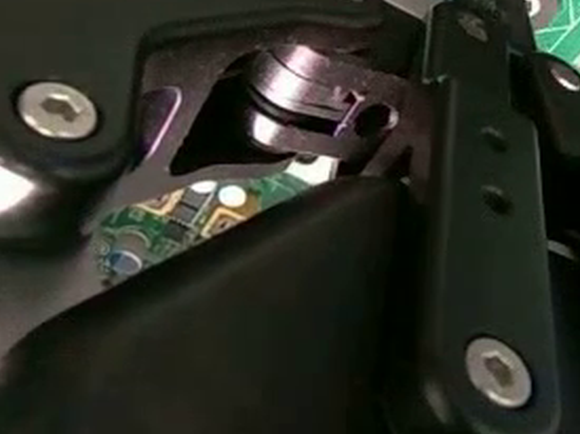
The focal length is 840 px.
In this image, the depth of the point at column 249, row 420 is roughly 6.7 centimeters.
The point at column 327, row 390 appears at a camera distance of 7.2 centimeters.
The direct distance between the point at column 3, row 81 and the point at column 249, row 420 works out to 3.8 centimeters.
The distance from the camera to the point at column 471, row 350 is 7.2 centimeters.
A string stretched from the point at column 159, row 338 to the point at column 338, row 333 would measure 1.6 centimeters.
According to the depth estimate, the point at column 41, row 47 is 8.3 centimeters from the camera.
